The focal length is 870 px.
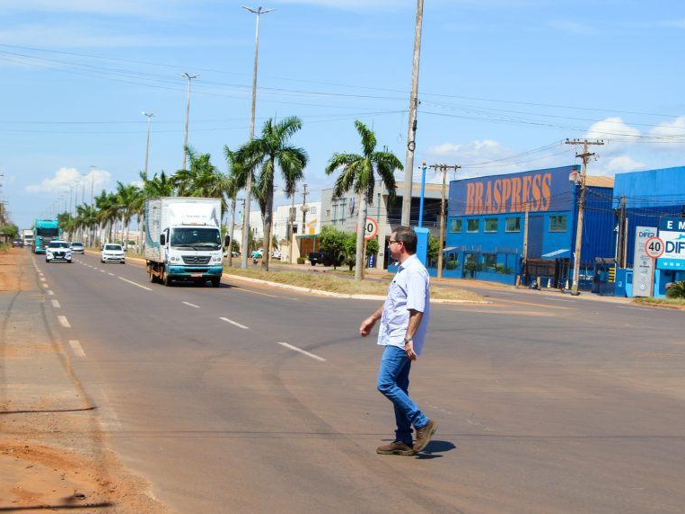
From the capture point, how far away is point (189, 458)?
6847 mm

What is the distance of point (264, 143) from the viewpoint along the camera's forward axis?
47852 millimetres

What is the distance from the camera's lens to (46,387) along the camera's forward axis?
10.0 meters

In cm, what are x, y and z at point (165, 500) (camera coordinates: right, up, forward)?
(-116, -160, 571)

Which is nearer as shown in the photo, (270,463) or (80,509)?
(80,509)

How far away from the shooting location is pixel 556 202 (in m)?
67.0

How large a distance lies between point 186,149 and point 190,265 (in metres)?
36.3

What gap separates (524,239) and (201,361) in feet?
178

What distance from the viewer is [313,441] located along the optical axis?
762 cm

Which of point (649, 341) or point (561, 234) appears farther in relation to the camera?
point (561, 234)

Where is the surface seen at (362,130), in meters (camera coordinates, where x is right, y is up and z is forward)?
(0.91, 5.83, 40.12)

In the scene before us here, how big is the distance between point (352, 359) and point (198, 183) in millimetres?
53748

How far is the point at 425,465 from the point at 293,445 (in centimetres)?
120

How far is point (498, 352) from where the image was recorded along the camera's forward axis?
1557 cm

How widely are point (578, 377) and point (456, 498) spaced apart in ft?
24.3

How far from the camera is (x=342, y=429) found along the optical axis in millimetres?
8196

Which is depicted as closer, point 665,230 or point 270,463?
point 270,463

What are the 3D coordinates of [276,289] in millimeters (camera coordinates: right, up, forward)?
(-2810, -1406, 37245)

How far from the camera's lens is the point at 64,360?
1239cm

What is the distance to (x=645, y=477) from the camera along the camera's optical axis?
22.2ft

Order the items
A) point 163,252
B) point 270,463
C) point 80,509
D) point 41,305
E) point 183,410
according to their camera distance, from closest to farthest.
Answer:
point 80,509
point 270,463
point 183,410
point 41,305
point 163,252

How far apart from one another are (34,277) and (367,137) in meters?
16.6

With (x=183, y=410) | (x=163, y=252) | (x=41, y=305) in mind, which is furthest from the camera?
(x=163, y=252)
